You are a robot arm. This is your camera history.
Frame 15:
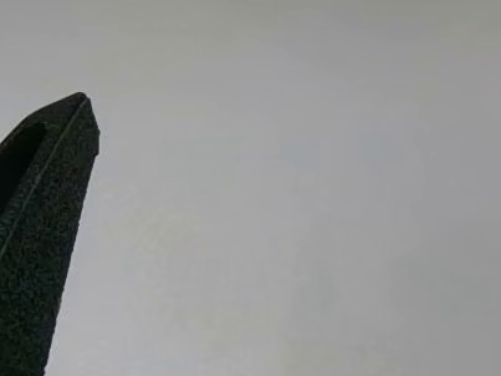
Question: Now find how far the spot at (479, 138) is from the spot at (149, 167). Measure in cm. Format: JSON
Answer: {"estimate_cm": 16.0}

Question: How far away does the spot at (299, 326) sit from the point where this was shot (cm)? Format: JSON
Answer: {"estimate_cm": 32.5}

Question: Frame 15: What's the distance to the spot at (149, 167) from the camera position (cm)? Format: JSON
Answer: {"estimate_cm": 39.8}

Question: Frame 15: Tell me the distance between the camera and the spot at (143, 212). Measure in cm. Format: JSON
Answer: {"estimate_cm": 37.8}

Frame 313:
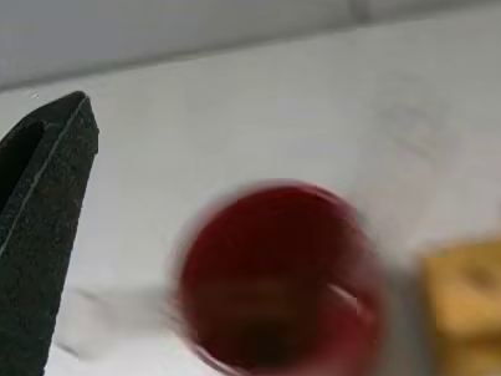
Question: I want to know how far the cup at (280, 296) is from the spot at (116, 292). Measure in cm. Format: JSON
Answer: {"estimate_cm": 10.0}

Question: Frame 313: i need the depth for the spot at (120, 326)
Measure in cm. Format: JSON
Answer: {"estimate_cm": 42.7}

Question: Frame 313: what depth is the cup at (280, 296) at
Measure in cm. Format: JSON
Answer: {"estimate_cm": 38.4}

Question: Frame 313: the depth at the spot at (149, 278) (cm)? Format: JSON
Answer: {"estimate_cm": 43.7}

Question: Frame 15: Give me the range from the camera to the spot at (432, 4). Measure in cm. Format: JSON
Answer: {"estimate_cm": 45.3}

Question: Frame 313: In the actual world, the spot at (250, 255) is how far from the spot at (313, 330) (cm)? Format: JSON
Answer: {"estimate_cm": 5.8}

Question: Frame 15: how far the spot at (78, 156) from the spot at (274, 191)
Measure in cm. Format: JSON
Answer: {"estimate_cm": 26.0}

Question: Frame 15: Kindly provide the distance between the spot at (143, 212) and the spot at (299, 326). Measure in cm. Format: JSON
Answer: {"estimate_cm": 9.8}

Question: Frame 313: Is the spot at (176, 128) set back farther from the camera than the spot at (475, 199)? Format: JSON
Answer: {"estimate": true}

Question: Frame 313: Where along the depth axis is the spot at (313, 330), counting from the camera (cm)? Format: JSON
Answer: {"estimate_cm": 39.1}

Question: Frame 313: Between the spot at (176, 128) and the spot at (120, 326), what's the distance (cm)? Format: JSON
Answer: {"estimate_cm": 12.2}

